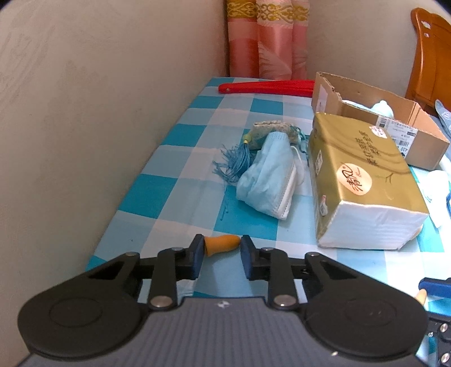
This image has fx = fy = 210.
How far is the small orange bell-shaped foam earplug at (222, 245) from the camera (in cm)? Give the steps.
Actual span ≈ 1.3 cm
Opposite edges: (222, 235), (223, 252)
Span in pixels = √((223 - 222)² + (252 - 235)²) = 17 px
Distance = focal length · actual span / span in pixels = 210 · 1.3 / 17 = 16.1 cm
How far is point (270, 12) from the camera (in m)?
0.35
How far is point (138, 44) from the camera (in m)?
0.18
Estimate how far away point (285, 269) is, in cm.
7.9
